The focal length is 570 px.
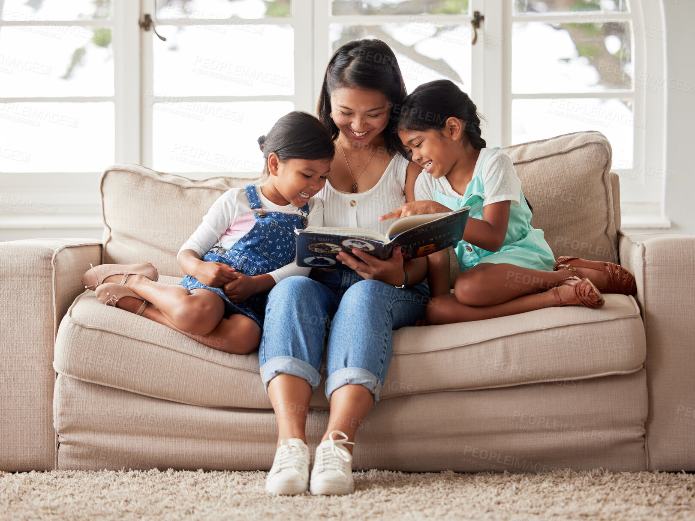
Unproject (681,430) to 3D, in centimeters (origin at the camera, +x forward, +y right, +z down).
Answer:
(133, 78, 40)

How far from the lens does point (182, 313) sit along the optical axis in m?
1.34

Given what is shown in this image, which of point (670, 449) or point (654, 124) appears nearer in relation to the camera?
point (670, 449)

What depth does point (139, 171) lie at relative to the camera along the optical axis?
6.44 feet

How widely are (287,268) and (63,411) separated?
66cm

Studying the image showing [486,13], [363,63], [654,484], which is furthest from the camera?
[486,13]

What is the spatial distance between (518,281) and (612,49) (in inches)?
74.2

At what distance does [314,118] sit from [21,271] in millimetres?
869

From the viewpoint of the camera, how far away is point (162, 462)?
137 cm

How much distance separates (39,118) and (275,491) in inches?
99.4

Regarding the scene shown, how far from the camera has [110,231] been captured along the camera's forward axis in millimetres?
1906

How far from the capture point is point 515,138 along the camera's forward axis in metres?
2.79

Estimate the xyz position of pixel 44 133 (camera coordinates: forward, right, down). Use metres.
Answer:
(2.87, -1.54, -0.65)

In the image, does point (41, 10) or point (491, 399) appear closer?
point (491, 399)

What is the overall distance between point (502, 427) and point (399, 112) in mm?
937

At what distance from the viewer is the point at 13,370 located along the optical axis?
1.41 meters

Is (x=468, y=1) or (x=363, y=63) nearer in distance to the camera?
(x=363, y=63)

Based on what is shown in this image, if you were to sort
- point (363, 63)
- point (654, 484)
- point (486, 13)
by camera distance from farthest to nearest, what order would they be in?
point (486, 13)
point (363, 63)
point (654, 484)

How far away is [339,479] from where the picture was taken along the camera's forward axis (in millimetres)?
1119

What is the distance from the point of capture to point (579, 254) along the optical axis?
5.92ft

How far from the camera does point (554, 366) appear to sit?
1282 millimetres

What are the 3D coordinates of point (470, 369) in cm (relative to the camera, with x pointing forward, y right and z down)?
(129, 28, 25)

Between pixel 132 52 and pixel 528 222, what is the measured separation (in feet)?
6.93
